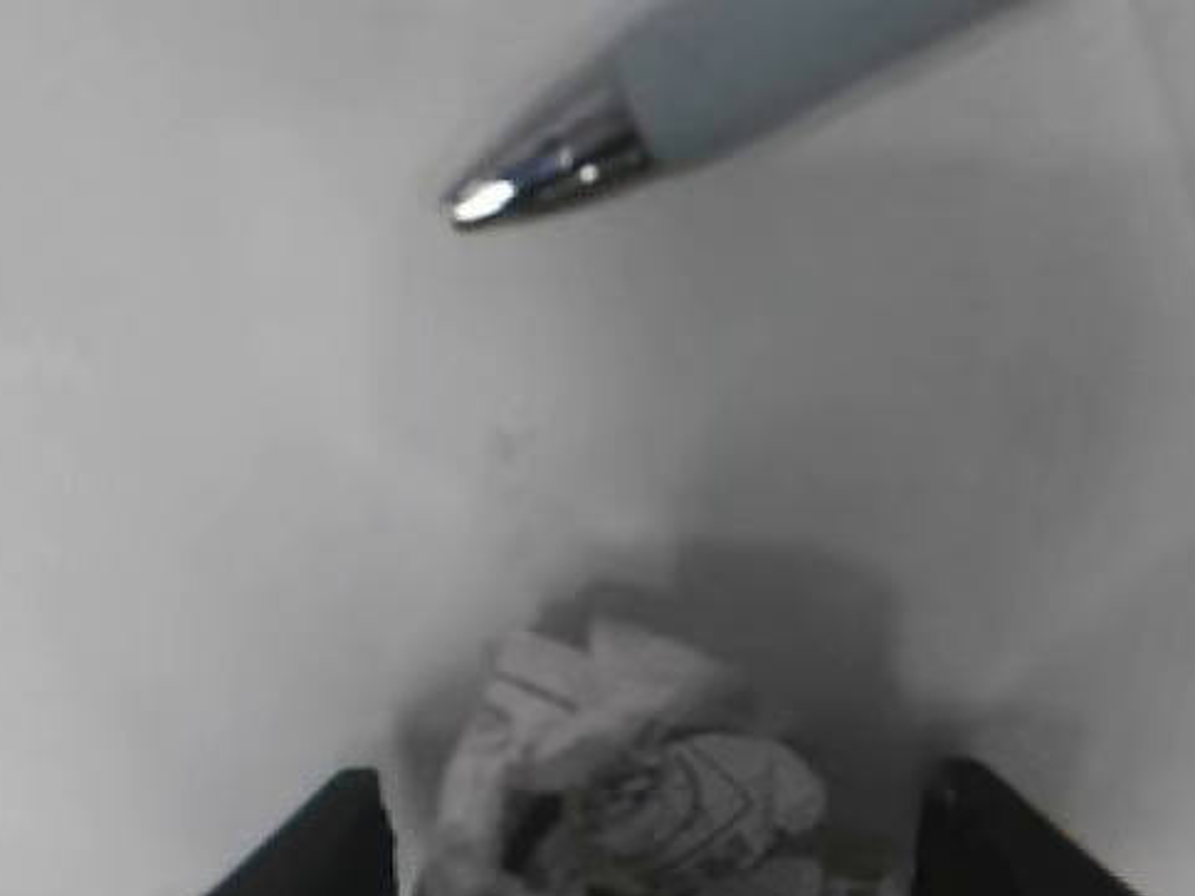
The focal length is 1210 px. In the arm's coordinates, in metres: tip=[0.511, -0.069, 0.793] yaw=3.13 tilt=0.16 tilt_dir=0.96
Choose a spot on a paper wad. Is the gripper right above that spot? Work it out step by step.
Paper wad: pixel (650, 892)
Where the gripper would land: (647, 800)
Gap right in the image ≈ 0.001 m
Gap up in the image ≈ 0.005 m (measured parallel to the ground, though from here the point appears below the landing spot)
Image right, in the arm's axes = (cos(yaw), sin(yaw)) = (cos(3.13), sin(3.13)) = (-1.000, 0.012)
Image up, in the arm's axes = (-sin(yaw), cos(yaw)) = (-0.012, -1.000)
Move = gap right * image right + gap up * image up = 0.001 * (-1.000, 0.012) + 0.005 * (-0.012, -1.000) = (-0.001, -0.005) m
Target = tip + move = (0.511, -0.069) + (-0.001, -0.005) = (0.510, -0.074) m
Distance to move = sqrt((-0.001)^2 + (-0.005)^2) = 0.005 m
Lined up (within 0.02 m)? 0.005 < 0.02, so yes
